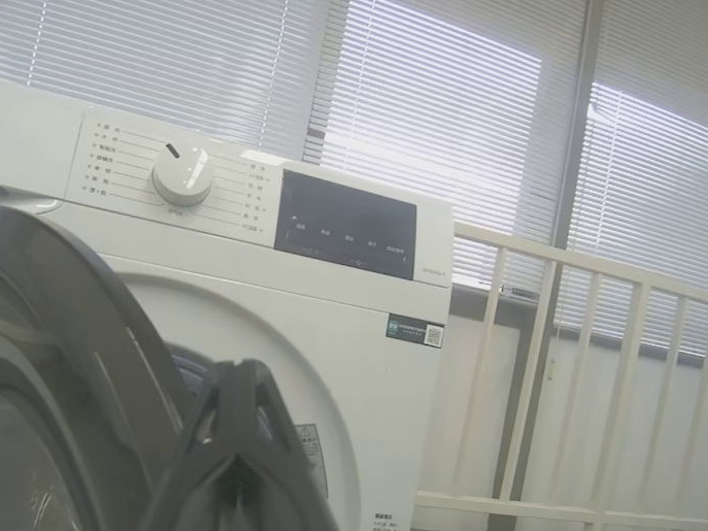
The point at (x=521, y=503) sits 1.56 metres from the camera.
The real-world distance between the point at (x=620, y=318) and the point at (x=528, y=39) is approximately 0.85 metres.
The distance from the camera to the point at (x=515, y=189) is 1.61 metres.
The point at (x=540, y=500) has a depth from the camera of 1.57 metres.
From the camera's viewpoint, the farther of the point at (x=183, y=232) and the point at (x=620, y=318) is the point at (x=620, y=318).
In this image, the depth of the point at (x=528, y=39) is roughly 1.63 metres.
